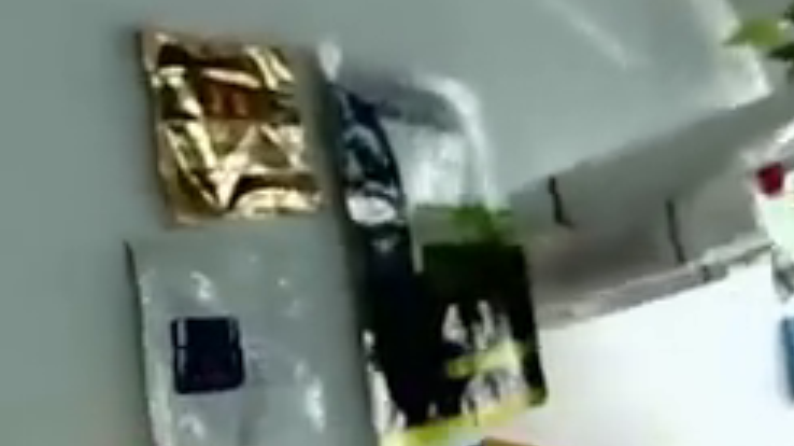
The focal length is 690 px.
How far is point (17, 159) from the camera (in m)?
0.165
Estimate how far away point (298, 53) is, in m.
0.259
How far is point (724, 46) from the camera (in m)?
1.131
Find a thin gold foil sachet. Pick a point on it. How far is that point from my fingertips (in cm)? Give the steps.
Where the fingertips would meet: pixel (331, 407), depth ≈ 12.4 cm
Thin gold foil sachet: pixel (227, 108), depth ≈ 21.9 cm
Forward = object depth - fingertip depth = 21.9 - 12.4 = 9.5 cm
Right of the fingertips ≈ -3.5 cm
Down from the fingertips ≈ -6.1 cm
Total distance = sqrt(forward^2 + right^2 + down^2) = sqrt(9.5^2 + (-3.5)^2 + (-6.1)^2) = 11.8 cm
